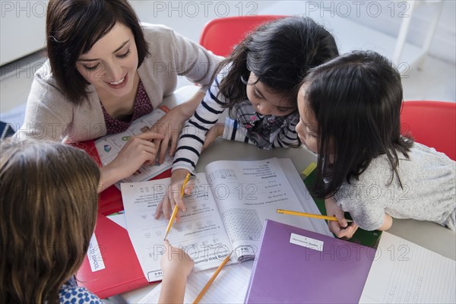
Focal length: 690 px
Q1. Determine whether point (x=226, y=115) is positioned farther from the camera than the yellow pencil @ (x=308, y=215).
A1. yes

Q2. What's the distance between the yellow pencil @ (x=308, y=215) and point (x=152, y=107)?
A2. Approximately 0.53 m.

Q3. For point (x=152, y=107) and point (x=329, y=68), whose distance to the camera is larger?
A3. Point (x=152, y=107) is the more distant one.

Q4. Please compute the straight-line distance between point (x=188, y=143) and point (x=226, y=115).
A4. Straight line: 0.16 m.

Q5. depth of point (x=188, y=143)
A5. About 1.62 m from the camera.

